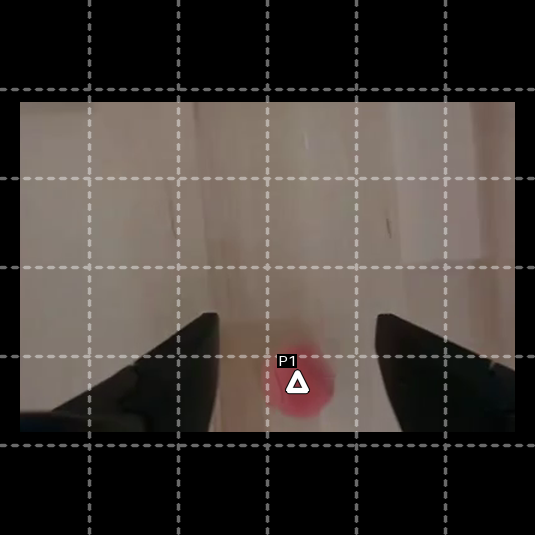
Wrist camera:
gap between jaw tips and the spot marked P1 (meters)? About 0.070 m
